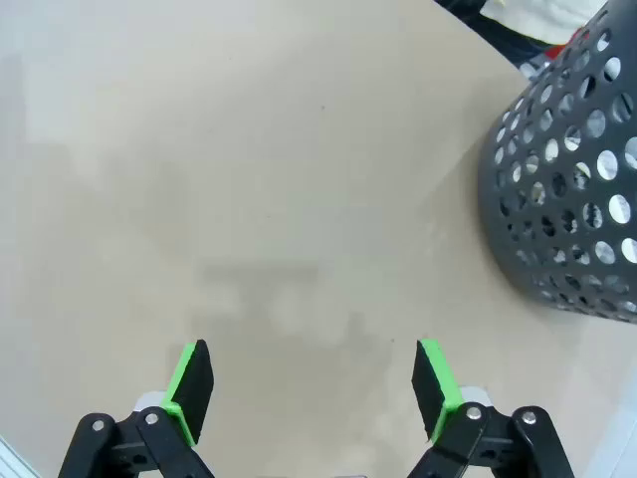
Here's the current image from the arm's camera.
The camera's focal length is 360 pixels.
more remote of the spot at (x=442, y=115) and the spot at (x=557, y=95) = the spot at (x=442, y=115)
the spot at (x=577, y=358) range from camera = 28.2cm
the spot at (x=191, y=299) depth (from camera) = 22.9cm
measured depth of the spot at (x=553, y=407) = 27.1cm
